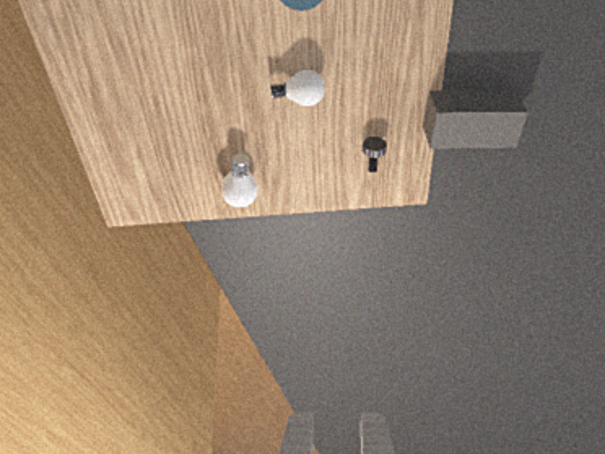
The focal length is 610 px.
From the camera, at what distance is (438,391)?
0.958m

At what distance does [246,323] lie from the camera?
799 millimetres

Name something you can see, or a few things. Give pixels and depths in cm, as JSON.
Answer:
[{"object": "block", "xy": [474, 119], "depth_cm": 54.2}, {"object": "bulb", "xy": [301, 88], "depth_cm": 52.0}, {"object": "bolt", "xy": [374, 150], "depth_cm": 57.8}]

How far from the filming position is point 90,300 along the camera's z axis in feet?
3.463

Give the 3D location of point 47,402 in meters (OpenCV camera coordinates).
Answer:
(-0.360, 0.249, 0.878)

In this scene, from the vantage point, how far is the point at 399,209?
66.7 centimetres

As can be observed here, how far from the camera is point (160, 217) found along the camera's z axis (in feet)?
2.153

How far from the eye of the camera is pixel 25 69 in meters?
1.022

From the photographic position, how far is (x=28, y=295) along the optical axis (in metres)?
0.892

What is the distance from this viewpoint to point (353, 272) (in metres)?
0.739
